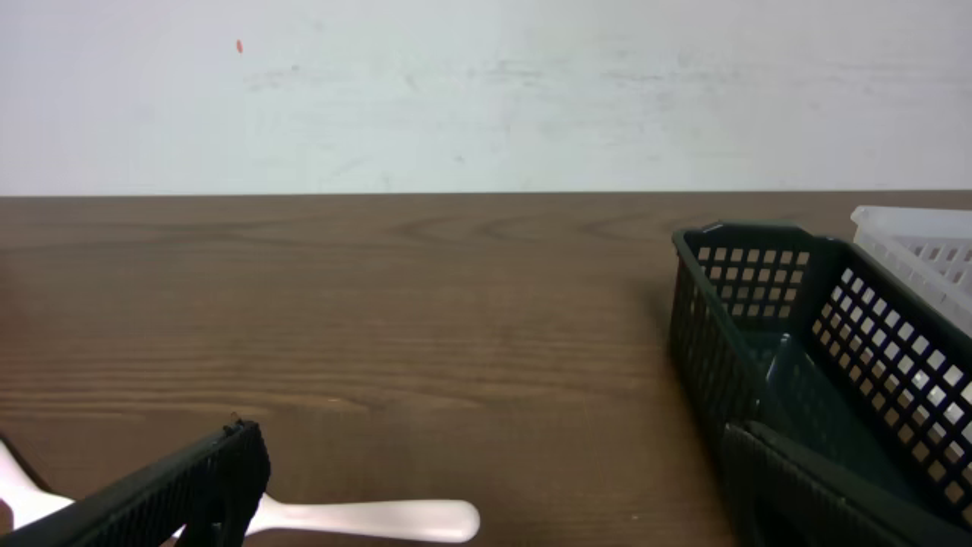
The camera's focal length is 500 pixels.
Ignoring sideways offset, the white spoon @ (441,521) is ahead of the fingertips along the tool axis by 10.0 centimeters.
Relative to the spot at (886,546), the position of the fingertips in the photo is higher.
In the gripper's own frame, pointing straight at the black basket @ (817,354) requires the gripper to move down.
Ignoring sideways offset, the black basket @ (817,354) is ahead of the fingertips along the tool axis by 22.1 centimeters.
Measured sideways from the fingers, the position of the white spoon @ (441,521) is 2.4 centimeters left.
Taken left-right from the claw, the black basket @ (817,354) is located 23.7 centimeters right.
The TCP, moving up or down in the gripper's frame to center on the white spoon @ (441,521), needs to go 15.4 centimeters down.
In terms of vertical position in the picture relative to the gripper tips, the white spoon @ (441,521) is further down.
